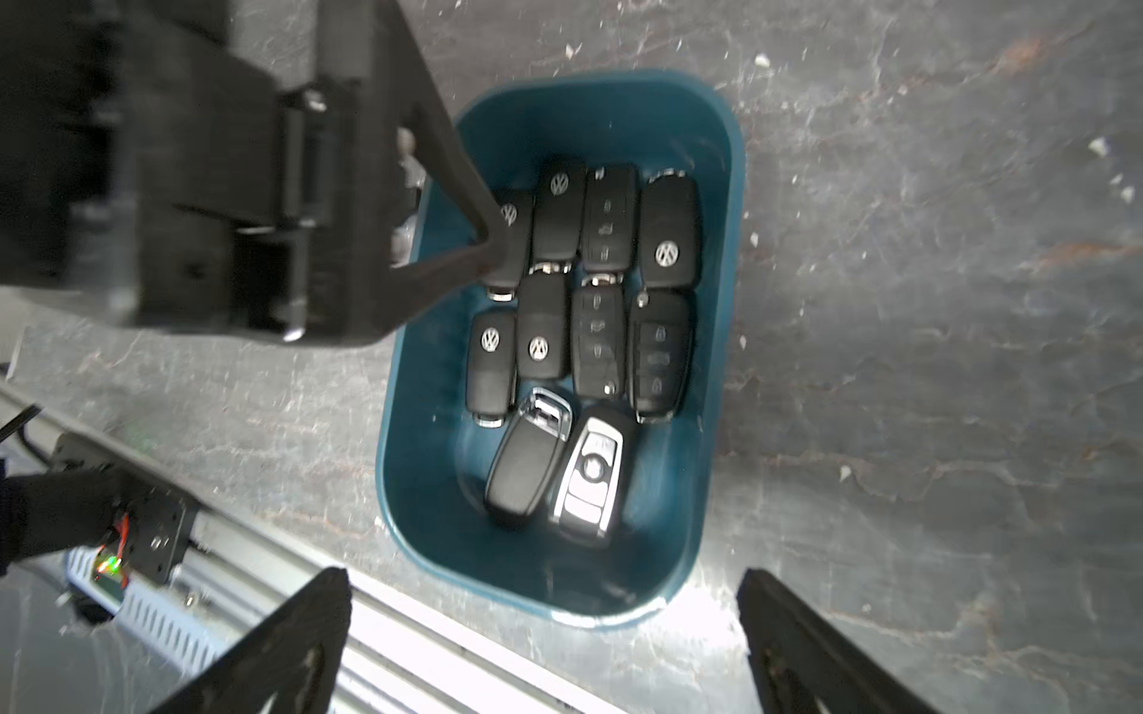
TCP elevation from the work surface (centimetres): 15.3
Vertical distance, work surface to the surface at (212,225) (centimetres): 20.2
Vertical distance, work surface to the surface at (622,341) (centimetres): 2.0
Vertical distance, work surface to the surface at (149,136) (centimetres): 21.2
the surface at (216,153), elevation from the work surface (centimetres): 20.4
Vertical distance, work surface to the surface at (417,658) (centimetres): 0.0
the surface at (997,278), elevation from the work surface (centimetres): 0.0
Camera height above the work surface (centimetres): 24.9
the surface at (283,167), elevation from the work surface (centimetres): 19.3
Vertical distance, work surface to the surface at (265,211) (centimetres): 19.5
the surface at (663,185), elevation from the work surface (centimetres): 1.8
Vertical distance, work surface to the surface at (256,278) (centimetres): 19.2
